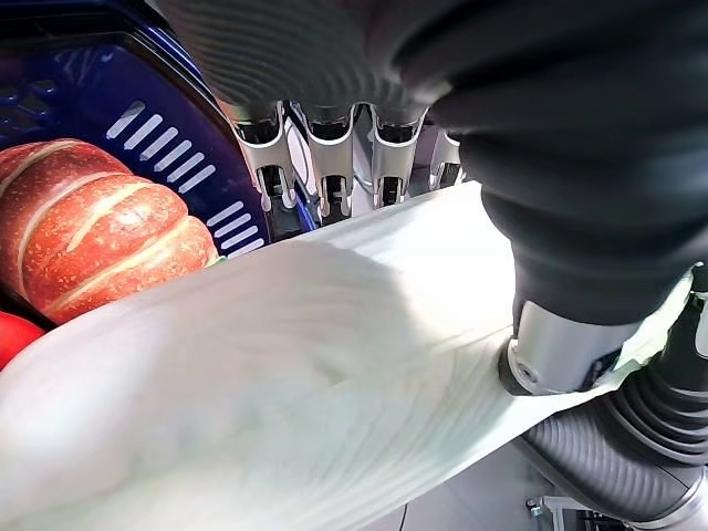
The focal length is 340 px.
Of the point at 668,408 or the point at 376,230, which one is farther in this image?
the point at 668,408

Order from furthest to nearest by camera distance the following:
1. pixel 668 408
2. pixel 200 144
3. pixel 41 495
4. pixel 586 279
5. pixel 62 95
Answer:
pixel 200 144 → pixel 62 95 → pixel 668 408 → pixel 41 495 → pixel 586 279

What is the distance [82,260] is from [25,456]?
7.85 inches

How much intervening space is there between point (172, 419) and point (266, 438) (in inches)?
1.09

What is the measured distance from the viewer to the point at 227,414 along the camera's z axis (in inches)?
3.90

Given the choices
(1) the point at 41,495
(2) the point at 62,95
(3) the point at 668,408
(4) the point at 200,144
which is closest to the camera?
(1) the point at 41,495

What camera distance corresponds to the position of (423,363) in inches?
4.34

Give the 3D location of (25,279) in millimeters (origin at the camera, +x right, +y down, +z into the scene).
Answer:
(-253, -6, 260)

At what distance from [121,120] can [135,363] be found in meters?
0.313

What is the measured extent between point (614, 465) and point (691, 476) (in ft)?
0.099

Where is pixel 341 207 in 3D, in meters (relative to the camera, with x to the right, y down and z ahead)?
(-0.009, -0.037, 0.162)

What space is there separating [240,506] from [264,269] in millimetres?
72

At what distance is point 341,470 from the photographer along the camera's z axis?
0.099 metres

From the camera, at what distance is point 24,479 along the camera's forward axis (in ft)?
0.327

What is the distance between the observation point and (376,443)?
101mm

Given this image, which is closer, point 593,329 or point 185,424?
point 593,329

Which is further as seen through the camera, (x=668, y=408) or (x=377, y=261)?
(x=668, y=408)

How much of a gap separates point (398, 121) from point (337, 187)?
0.045 meters

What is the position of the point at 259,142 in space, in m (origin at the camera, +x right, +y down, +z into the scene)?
(-0.035, -0.049, 0.118)

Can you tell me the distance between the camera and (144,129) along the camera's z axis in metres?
0.338

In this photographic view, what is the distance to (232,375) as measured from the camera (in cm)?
10.4

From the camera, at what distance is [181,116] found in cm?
32.9

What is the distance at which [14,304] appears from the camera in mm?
282
